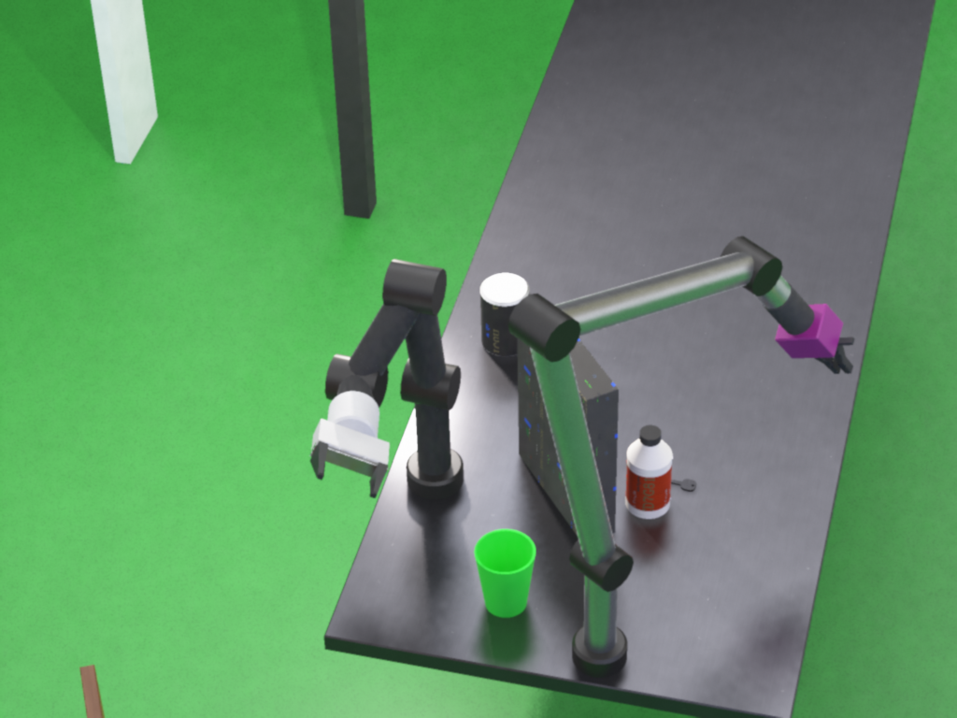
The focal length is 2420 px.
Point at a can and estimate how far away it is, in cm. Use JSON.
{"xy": [499, 310], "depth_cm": 360.0}
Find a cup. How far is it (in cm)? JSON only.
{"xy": [505, 570], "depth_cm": 330.1}
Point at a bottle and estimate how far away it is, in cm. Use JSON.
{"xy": [649, 474], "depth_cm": 335.1}
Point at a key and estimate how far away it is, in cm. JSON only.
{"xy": [685, 484], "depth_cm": 345.4}
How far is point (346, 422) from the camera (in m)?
3.119
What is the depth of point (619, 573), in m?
3.079
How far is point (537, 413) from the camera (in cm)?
337.8
